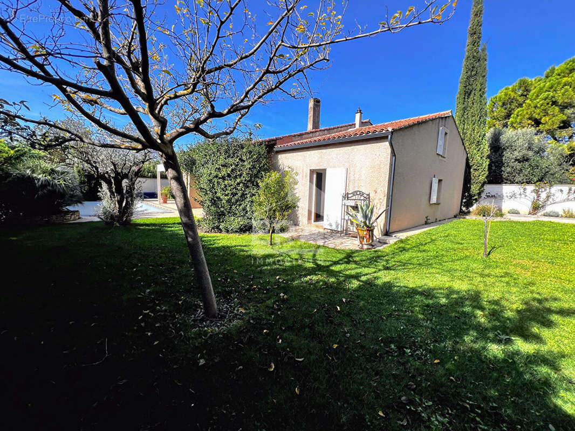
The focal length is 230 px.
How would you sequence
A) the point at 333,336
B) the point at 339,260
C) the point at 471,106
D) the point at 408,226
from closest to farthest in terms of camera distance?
the point at 333,336
the point at 339,260
the point at 408,226
the point at 471,106

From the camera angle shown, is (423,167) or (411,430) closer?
(411,430)

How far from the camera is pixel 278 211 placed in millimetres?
7301

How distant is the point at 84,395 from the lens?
2055mm

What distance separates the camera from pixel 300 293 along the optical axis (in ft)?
13.4

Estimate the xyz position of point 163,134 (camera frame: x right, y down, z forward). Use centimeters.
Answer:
(-138, -90, 258)

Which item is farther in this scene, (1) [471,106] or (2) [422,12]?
(1) [471,106]

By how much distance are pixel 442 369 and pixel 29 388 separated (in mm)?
3990

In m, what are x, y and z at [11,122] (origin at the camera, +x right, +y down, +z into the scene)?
(-3.30, -1.12, 2.78)

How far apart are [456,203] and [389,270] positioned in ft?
42.0

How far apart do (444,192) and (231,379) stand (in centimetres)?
1421

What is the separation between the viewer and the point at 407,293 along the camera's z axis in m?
4.11

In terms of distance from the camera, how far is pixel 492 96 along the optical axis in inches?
1015

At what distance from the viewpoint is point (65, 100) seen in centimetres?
267

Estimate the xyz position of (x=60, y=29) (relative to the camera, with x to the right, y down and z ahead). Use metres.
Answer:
(-1.95, -1.60, 1.99)

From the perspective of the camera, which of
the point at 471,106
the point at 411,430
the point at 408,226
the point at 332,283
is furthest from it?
the point at 471,106

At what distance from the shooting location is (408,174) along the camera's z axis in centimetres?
905

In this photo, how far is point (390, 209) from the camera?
27.3 ft

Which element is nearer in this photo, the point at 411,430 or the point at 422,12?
the point at 411,430

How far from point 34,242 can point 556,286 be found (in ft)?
41.7

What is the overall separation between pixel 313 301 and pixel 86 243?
7.09m

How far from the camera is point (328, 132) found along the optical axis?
1460 centimetres

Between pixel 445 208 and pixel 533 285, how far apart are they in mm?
9759
